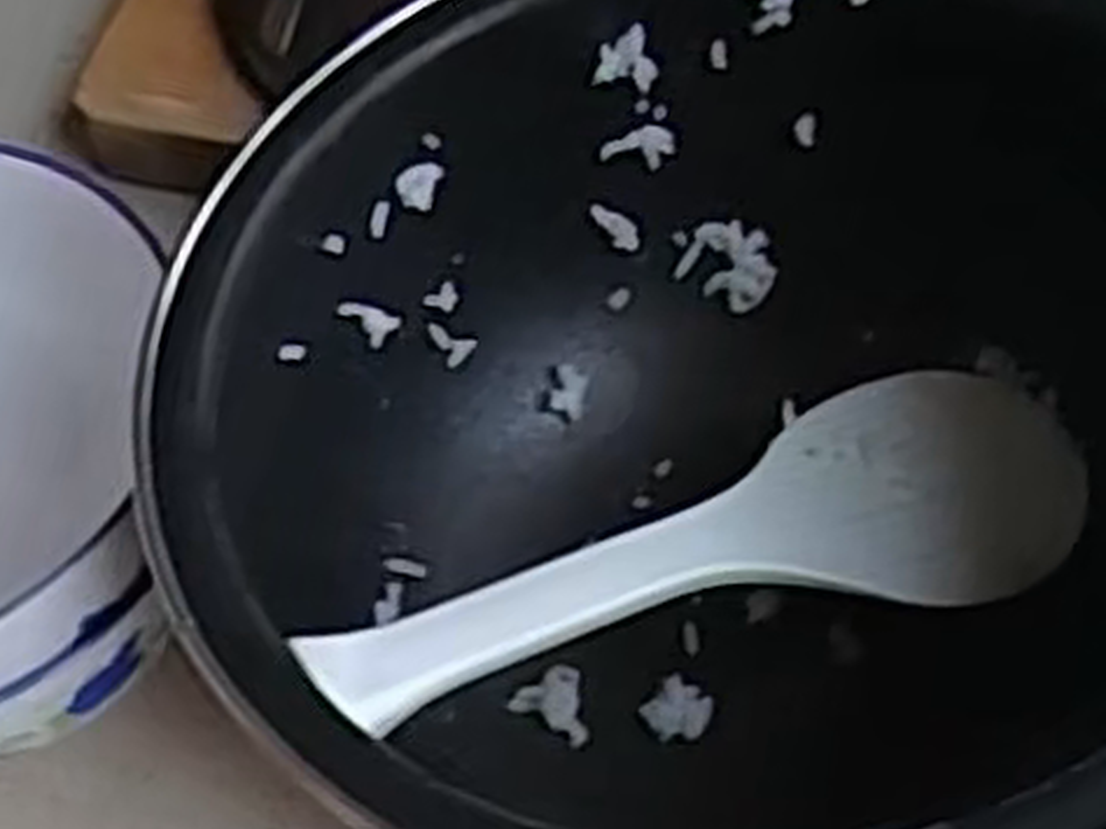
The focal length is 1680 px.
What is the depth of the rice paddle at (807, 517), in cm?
37.6
